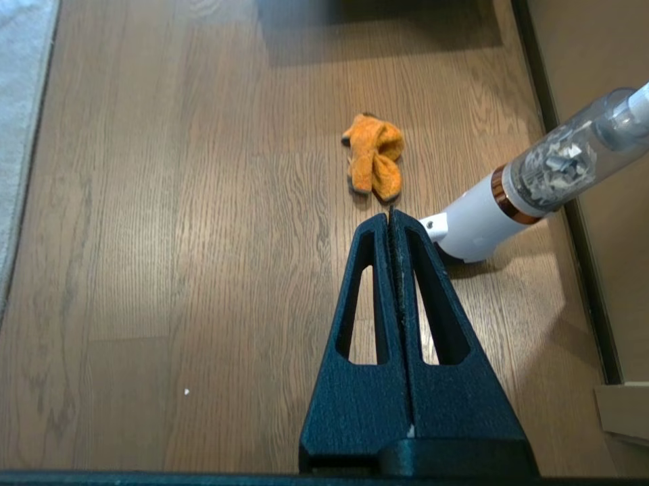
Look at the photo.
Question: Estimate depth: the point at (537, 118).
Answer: 73.3 cm

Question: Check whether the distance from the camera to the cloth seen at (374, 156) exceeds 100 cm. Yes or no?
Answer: no

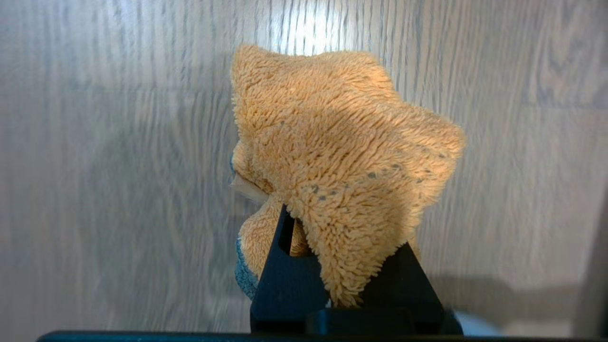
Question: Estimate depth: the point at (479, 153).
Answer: 28.4 cm

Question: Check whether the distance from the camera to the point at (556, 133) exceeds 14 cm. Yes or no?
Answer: yes

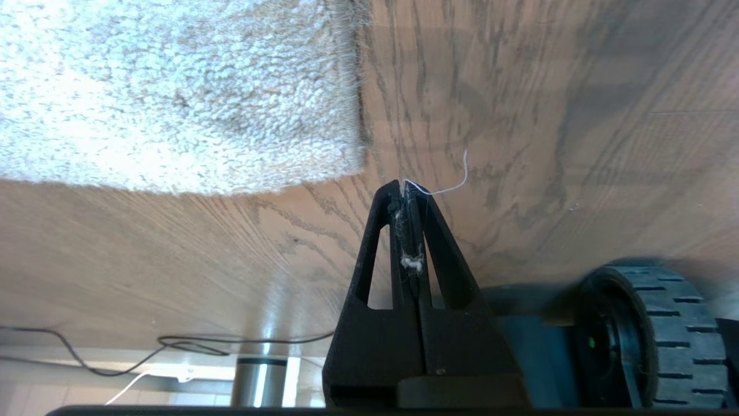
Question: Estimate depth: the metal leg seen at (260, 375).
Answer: 120.7 cm

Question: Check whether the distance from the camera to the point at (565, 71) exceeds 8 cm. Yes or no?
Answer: yes

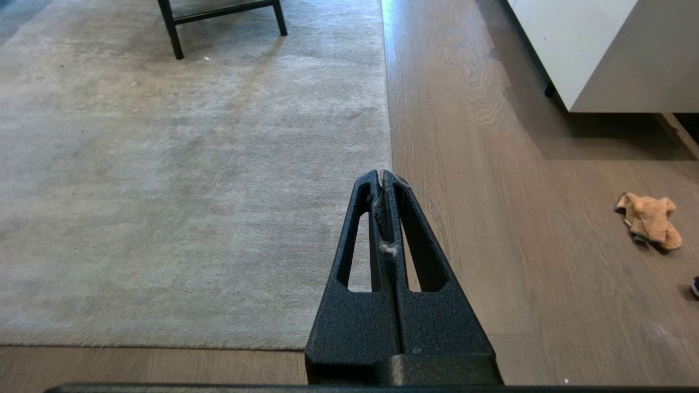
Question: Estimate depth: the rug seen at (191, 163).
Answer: 98.3 cm

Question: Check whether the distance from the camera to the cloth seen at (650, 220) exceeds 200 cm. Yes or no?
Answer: no

